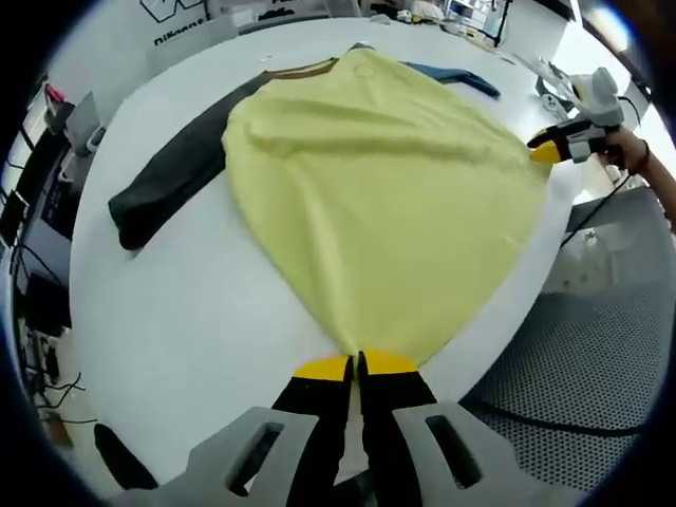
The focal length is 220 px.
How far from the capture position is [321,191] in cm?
16.5

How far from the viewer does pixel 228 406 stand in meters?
0.108

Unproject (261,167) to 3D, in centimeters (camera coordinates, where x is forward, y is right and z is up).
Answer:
(17.4, -7.0, 7.4)

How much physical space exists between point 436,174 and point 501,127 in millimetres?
196

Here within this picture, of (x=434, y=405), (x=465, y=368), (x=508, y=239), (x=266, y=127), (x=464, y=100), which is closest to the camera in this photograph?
(x=434, y=405)

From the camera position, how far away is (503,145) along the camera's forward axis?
20.9 centimetres

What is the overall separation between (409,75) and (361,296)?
0.326 metres

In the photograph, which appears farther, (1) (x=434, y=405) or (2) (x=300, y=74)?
(2) (x=300, y=74)

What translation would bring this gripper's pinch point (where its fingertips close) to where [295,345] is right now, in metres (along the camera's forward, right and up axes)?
(0.003, -0.027, -0.006)

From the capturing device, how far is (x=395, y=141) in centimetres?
19.2

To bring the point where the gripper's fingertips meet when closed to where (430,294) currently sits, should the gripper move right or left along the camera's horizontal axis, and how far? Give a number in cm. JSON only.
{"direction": "right", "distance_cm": 6.0}

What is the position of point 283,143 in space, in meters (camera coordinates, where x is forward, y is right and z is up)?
(0.179, -0.054, 0.099)

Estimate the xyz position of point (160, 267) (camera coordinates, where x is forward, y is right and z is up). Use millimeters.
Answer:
(142, -155, -12)

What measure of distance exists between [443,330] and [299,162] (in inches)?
6.68

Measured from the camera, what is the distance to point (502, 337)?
127mm

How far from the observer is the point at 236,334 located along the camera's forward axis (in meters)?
0.128

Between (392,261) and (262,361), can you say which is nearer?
(262,361)

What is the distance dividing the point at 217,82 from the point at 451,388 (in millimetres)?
536

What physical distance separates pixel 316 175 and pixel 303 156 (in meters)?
0.026

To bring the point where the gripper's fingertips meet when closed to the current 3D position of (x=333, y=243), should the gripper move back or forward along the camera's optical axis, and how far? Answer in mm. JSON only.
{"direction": "forward", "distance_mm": 24}

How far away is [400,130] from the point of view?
19.9 cm

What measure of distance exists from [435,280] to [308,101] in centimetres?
22.9

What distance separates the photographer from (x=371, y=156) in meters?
0.182

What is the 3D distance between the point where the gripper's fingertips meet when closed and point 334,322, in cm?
1.1

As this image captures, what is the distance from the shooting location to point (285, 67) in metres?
0.285

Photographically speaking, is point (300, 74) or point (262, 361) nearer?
point (262, 361)

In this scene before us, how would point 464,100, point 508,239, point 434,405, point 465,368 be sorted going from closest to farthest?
point 434,405 < point 465,368 < point 508,239 < point 464,100
